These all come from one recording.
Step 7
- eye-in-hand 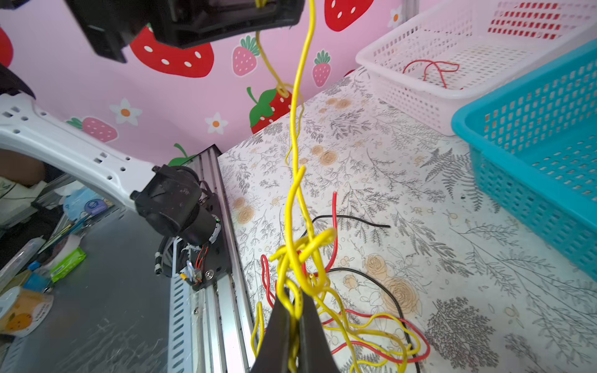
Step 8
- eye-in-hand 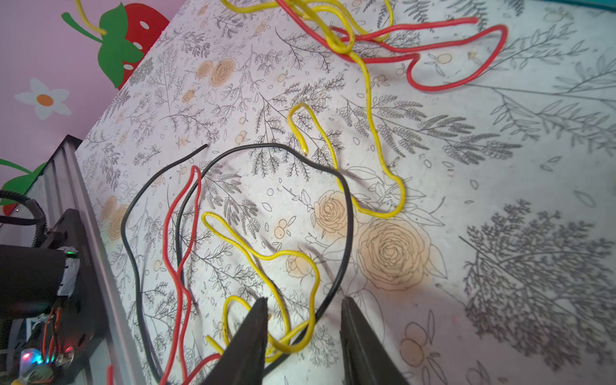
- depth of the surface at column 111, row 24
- 38.8 cm
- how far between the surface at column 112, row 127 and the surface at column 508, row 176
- 48.1 cm
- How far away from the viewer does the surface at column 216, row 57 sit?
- 27.8 cm
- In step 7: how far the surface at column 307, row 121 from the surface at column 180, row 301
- 45.1 cm
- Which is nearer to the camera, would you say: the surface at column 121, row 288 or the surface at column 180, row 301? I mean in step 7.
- The surface at column 180, row 301
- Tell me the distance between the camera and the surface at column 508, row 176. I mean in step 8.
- 11.0 cm
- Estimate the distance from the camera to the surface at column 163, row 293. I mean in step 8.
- 18.4 cm
